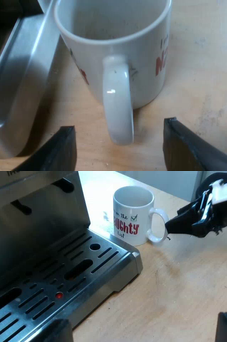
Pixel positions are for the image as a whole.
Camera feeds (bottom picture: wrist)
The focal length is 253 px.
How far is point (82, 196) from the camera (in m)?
0.441
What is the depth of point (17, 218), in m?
0.354
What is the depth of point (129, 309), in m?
0.425
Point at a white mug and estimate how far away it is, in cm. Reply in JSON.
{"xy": [133, 212], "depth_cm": 47.1}
